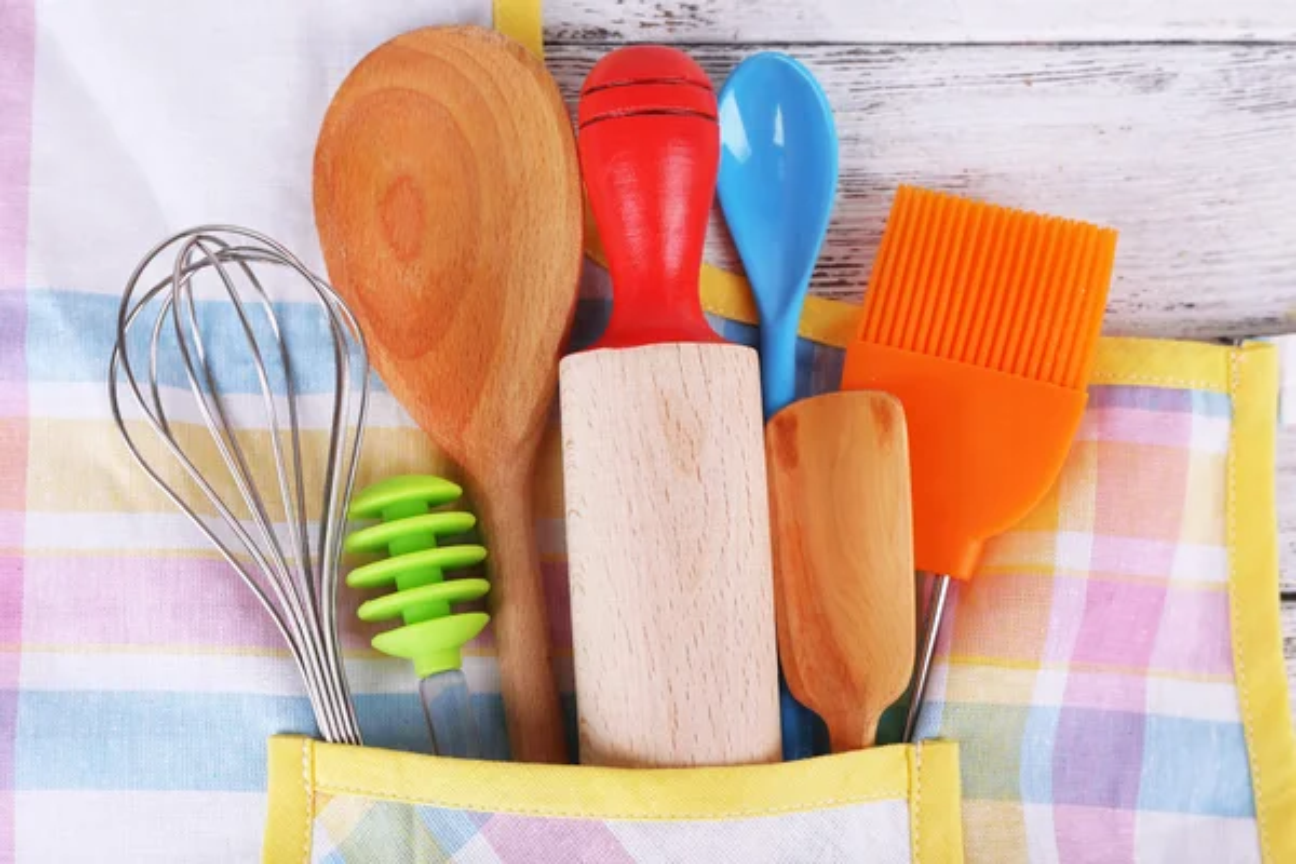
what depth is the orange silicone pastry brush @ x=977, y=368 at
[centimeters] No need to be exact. approximately 47 cm
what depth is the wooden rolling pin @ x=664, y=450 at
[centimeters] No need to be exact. approximately 43 cm
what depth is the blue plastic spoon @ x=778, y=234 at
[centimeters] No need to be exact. approximately 48 cm
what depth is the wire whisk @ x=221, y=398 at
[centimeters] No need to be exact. approximately 47 cm
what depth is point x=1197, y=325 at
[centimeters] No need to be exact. approximately 50 cm
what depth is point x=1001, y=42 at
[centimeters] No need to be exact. approximately 50 cm
